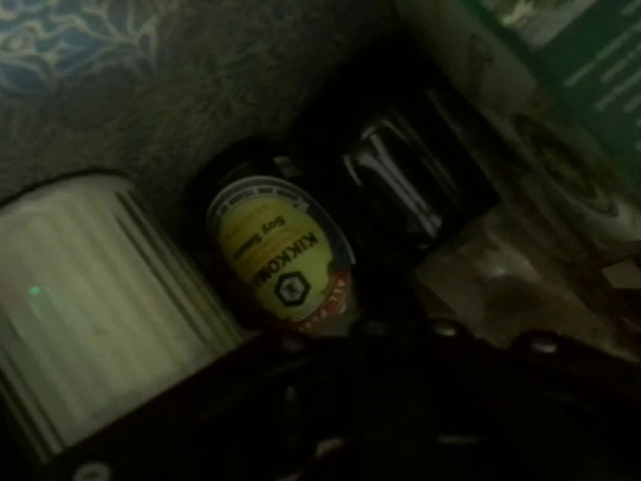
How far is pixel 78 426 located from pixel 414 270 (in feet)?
0.446

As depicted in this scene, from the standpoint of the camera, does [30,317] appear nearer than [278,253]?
Yes

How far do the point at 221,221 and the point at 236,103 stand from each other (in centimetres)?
4.5

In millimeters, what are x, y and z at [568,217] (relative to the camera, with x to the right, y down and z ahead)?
(88, -8, 223)

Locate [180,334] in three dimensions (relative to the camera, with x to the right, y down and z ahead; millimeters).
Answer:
(-38, 25, 158)

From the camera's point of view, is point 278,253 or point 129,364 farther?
point 278,253

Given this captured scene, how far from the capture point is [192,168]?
8.45 inches

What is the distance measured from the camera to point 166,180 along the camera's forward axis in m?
0.209

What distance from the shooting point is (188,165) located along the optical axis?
211 millimetres

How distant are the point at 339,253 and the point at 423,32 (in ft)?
0.263

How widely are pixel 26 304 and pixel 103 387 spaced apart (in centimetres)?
3.0

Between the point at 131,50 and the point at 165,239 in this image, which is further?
the point at 165,239

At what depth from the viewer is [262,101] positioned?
0.683ft

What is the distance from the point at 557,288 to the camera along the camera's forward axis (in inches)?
9.15

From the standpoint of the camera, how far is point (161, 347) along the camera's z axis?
153mm

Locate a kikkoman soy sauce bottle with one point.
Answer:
[276, 251]

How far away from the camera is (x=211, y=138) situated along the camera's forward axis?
206 millimetres

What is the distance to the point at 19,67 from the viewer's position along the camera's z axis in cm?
11.7
